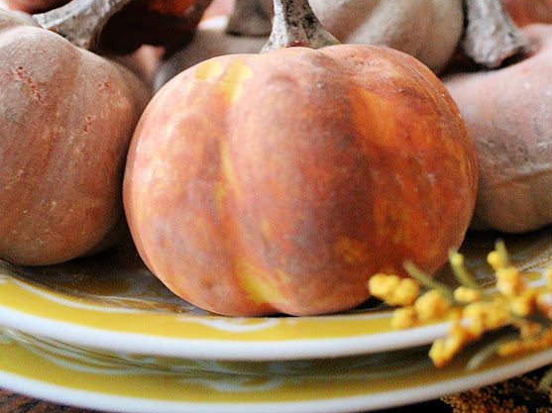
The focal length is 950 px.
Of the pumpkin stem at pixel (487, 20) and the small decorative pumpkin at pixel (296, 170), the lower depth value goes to the small decorative pumpkin.
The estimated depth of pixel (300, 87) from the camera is 7.9 in.
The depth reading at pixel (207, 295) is 8.2 in.
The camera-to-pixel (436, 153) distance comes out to 8.1 in.
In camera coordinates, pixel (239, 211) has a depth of 7.8 in.
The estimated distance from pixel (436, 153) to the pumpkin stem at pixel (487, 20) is 3.3 in.
